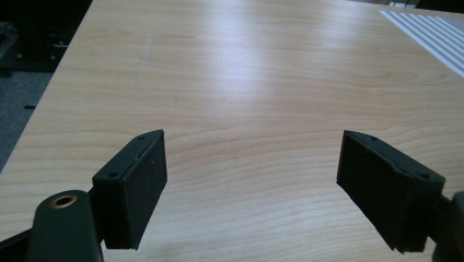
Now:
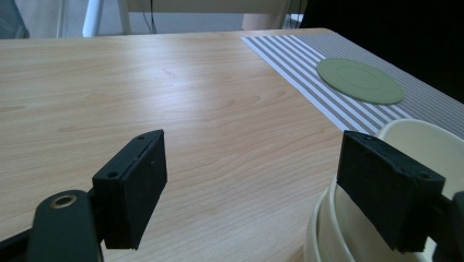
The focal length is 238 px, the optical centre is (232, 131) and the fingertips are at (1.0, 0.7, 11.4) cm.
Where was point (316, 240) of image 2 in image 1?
out of view
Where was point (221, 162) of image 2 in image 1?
[393, 130]
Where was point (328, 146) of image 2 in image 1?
out of view
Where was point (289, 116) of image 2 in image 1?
[457, 101]
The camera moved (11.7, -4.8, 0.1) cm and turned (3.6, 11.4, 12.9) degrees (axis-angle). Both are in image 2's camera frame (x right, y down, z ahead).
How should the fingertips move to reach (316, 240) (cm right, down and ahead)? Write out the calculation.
Same point in image 1: out of view, so can't triangulate
Depth by eye ≈ 13.4 cm
Right of the camera = (x - centre x) · depth / focal length = (316 - 232) · 13.4 / 238 = 4.7 cm
Down from the camera = (y - centre y) · depth / focal length = (240 - 131) · 13.4 / 238 = 6.1 cm
From the fingertips = (right, down, depth) - fingertips = (4.7, 6.1, 13.4) - (1.0, 0.7, 11.4) = (3.7, 5.4, 2.0) cm
Between the fingers? no
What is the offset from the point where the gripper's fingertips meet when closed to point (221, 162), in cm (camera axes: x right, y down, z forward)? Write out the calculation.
Same point in image 1: (393, 130)
Lens distortion: small
Corrected for the turn = (393, 130) rotated by (-3.6, -11.4, -12.9) degrees = (329, 117)
Shift in x = 329 - 221 = 108 px
Pixels from centre = 329 - 232 = 97 px
Depth = (focal length · move right - pixels from centre · move ahead) / shift = (238 · 11.7 - 97 · 0.1) / 108 = (2784.6 - 9.7) / 108 = 2774.9 / 108 = 25.7 cm
Right of the camera = (x - centre x) · depth / focal length = (221 - 232) · 25.7 / 238 = -1.2 cm
Down from the camera = (y - centre y) · depth / focal length = (162 - 131) · 25.7 / 238 = 3.3 cm
From the fingertips = (right, down, depth) - fingertips = (-1.2, 3.3, 25.7) - (1.0, 0.7, 11.4) = (-2.2, 2.6, 14.3) cm
Between the fingers? no
